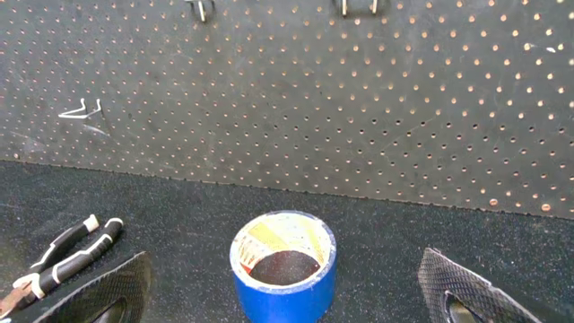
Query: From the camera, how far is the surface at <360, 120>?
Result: Looks like 33 cm.
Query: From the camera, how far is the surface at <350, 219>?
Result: Looks like 34 cm.
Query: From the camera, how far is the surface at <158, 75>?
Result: Looks like 37 cm.
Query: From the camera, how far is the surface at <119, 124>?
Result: Looks like 42 cm.
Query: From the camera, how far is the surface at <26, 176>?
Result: Looks like 47 cm.
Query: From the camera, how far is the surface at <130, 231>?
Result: Looks like 35 cm.
